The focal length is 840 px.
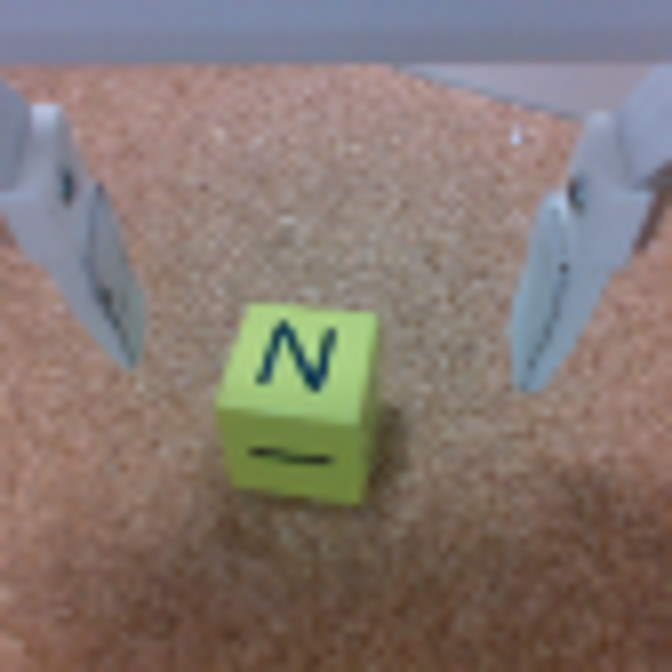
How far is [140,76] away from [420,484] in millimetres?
236

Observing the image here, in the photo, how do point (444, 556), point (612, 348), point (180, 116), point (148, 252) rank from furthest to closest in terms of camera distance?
point (180, 116), point (148, 252), point (612, 348), point (444, 556)

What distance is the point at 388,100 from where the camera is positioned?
34.4 centimetres

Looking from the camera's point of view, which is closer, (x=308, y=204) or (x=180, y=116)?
(x=308, y=204)

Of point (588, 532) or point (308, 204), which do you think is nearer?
point (588, 532)

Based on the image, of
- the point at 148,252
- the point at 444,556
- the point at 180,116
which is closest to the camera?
the point at 444,556

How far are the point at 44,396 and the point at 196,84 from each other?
6.75 inches

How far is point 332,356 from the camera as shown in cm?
20.1

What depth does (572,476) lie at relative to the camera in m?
0.218

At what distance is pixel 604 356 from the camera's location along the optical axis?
0.809 feet

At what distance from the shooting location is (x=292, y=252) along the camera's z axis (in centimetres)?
28.4

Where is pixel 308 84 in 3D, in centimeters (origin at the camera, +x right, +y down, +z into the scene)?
(-1.5, -10.7, 35.5)

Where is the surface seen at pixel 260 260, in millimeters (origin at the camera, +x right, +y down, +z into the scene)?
(-28, -26, 282)

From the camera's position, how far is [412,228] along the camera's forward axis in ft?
0.951

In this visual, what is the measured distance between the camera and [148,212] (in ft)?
0.990

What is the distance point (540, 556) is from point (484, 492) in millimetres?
21

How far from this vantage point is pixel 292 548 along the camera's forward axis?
8.16 inches

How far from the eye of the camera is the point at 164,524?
0.699ft

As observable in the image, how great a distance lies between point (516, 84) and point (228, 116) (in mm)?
116

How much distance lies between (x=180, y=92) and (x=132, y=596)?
0.227 metres

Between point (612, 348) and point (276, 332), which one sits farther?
point (612, 348)

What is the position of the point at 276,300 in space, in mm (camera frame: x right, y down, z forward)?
(-22, -12, 268)

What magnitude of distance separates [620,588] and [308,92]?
0.236 meters
